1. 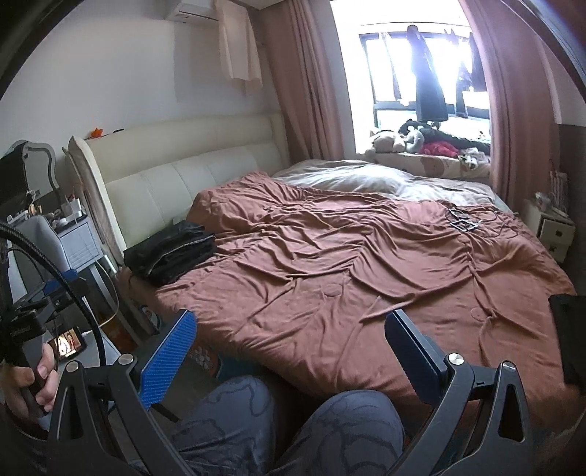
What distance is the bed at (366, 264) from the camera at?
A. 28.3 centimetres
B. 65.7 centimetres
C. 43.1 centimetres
B
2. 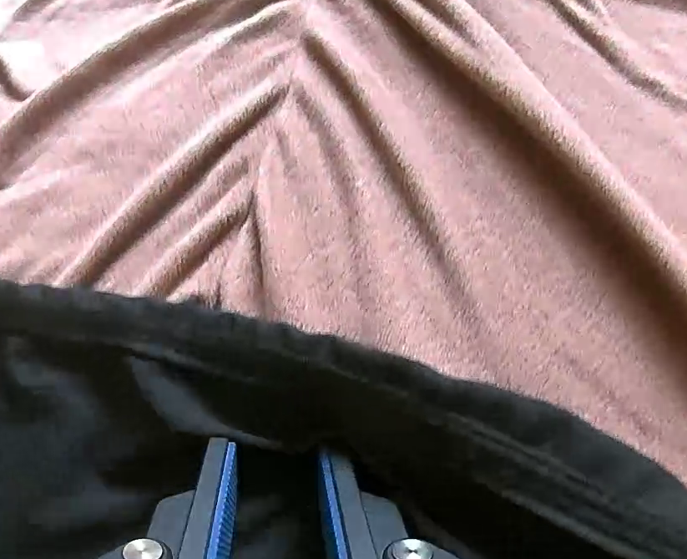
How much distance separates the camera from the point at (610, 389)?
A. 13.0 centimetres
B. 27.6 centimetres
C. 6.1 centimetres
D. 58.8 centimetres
A
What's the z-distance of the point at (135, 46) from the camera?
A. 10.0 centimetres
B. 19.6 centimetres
B
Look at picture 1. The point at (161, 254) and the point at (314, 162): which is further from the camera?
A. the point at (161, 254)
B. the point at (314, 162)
B
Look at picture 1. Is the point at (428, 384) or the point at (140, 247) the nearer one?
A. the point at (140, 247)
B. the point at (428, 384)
B
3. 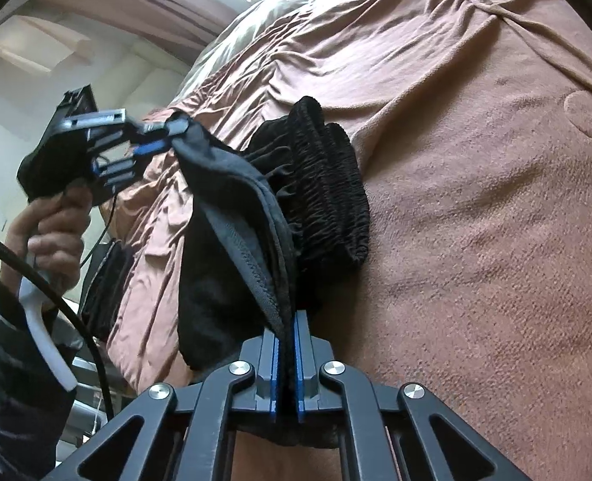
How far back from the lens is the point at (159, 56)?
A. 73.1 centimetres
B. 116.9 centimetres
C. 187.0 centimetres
B
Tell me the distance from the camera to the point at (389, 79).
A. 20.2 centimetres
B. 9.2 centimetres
A
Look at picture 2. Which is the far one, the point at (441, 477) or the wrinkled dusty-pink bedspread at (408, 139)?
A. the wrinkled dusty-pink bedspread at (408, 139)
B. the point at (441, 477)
A
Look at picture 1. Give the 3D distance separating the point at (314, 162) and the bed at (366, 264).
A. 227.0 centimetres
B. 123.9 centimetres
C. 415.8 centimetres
B
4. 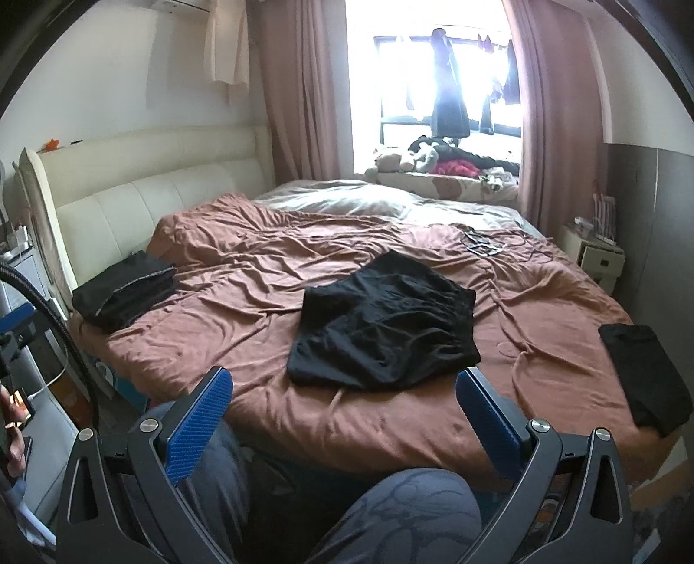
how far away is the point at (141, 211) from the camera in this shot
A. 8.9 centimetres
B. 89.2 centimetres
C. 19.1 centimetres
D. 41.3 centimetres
B
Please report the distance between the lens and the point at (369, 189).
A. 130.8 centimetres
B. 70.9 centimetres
A
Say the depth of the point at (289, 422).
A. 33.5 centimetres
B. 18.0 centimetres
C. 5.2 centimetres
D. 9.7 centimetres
A
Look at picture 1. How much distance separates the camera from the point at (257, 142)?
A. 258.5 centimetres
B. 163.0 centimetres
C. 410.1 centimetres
B
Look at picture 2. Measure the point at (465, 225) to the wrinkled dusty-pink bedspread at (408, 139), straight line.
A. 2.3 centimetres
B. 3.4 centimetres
B
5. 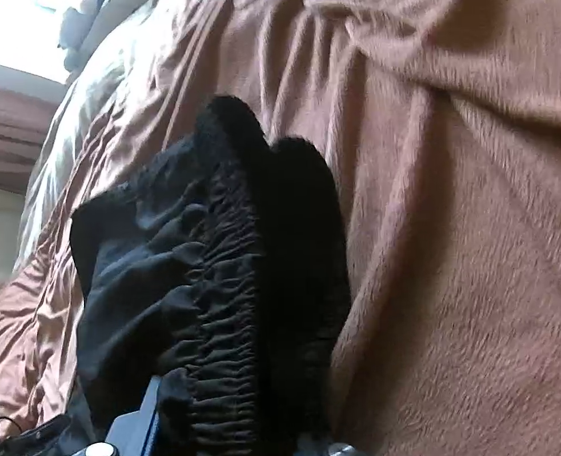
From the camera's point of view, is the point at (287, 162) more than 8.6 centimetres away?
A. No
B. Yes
B
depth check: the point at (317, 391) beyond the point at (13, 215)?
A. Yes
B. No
B
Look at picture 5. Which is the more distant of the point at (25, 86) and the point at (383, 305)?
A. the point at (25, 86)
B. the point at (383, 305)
A
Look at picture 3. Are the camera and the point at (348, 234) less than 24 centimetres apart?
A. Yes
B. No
A
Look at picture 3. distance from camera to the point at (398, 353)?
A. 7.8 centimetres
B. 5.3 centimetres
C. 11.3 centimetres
C
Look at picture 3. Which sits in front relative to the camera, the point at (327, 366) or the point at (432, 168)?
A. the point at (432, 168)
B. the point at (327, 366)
B
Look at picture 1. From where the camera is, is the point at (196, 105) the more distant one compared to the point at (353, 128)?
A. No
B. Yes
A
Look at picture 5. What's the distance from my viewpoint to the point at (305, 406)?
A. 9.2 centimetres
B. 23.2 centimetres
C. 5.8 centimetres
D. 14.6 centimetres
A
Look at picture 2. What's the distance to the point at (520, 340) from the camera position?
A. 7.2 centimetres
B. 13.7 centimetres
B
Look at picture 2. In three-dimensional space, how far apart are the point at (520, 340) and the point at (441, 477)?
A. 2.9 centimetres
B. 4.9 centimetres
B
